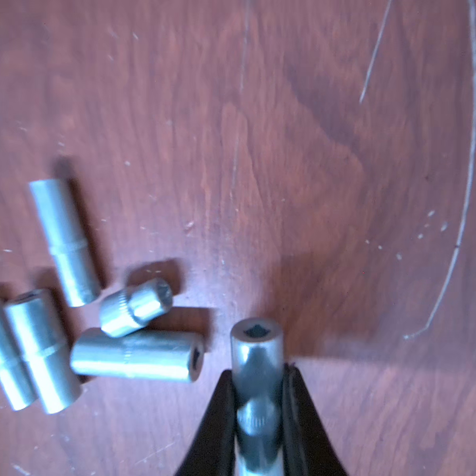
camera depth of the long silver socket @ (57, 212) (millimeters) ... 94
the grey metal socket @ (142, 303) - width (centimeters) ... 1.5
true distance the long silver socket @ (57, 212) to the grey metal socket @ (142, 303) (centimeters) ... 4.2
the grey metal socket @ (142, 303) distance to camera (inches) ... 3.7
